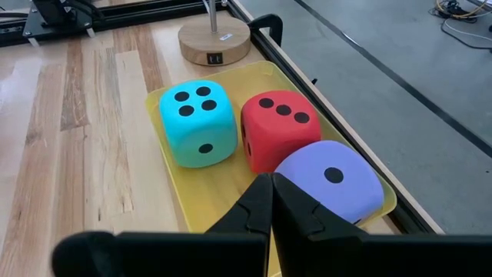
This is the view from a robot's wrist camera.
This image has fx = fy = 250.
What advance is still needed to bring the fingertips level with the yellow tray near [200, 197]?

6.3 in.

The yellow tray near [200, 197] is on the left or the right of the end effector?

Left.

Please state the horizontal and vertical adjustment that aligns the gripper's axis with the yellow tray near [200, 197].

Left by 2.6 in / down by 4.5 in.

